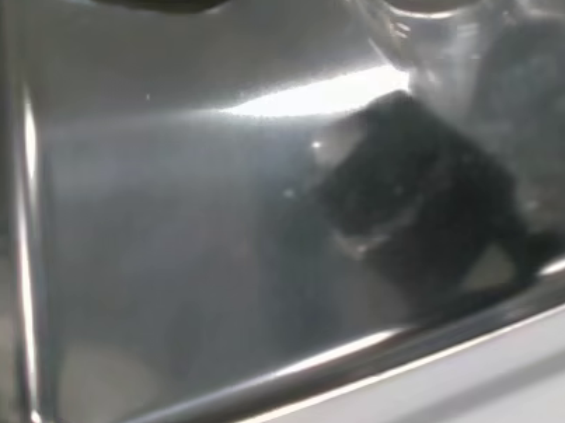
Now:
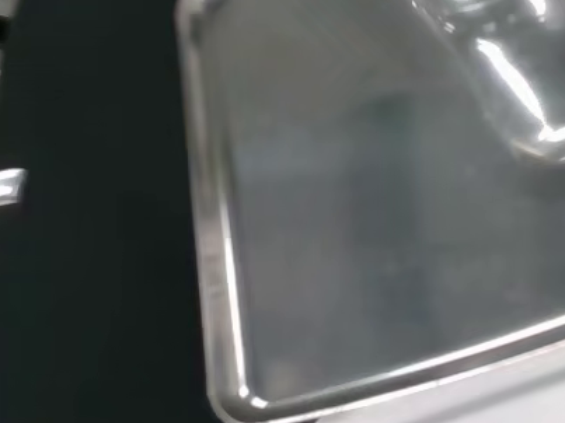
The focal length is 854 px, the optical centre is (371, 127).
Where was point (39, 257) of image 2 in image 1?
out of view
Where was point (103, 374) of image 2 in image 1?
out of view
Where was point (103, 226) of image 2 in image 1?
out of view
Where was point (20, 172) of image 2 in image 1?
out of view
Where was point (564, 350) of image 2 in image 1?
out of view
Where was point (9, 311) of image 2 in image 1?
out of view
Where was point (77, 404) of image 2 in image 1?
out of view
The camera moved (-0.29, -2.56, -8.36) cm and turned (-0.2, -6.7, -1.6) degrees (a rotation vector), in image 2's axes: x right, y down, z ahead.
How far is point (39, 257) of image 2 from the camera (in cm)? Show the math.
Same point in image 1: out of view, so can't triangulate
Depth by eye ~ 36.9 cm
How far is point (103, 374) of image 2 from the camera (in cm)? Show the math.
Same point in image 1: out of view, so can't triangulate
Depth by eye ~ 31.2 cm
